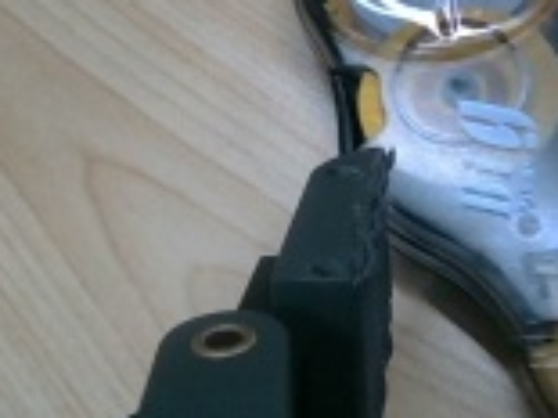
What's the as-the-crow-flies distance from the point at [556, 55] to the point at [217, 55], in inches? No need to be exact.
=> Around 3 in.
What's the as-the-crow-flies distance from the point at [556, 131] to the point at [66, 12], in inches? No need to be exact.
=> Around 4 in.
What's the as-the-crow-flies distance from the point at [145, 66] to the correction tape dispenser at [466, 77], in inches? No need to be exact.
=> Around 3 in.
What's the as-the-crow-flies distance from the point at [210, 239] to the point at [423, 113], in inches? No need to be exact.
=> Around 2 in.
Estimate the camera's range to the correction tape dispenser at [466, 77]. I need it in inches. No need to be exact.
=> Around 4 in.
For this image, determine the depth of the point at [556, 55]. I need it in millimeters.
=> Around 96 mm.
